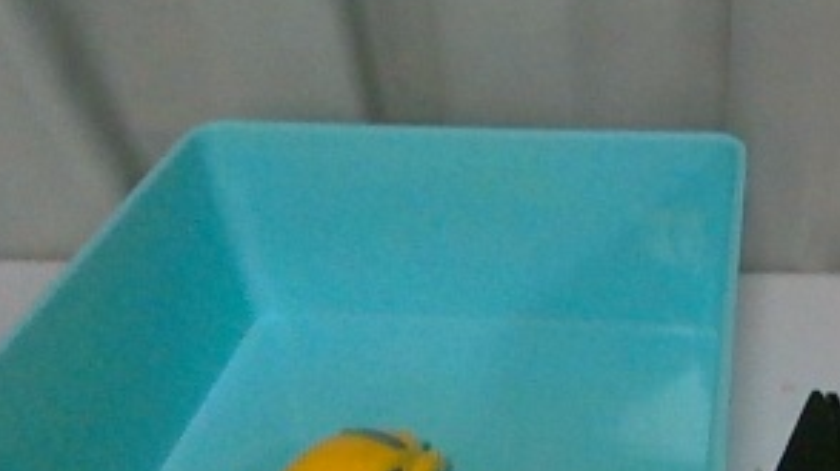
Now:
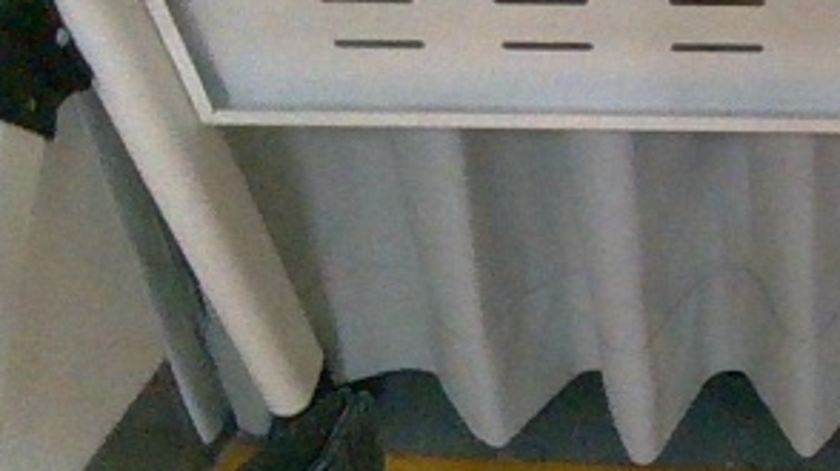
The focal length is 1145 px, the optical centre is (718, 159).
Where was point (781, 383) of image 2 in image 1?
out of view
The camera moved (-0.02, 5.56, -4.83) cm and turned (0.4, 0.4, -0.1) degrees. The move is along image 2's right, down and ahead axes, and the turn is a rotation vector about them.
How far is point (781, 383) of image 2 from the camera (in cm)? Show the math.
Match in image 1: out of view, so can't triangulate
Depth ~ 75.8 cm
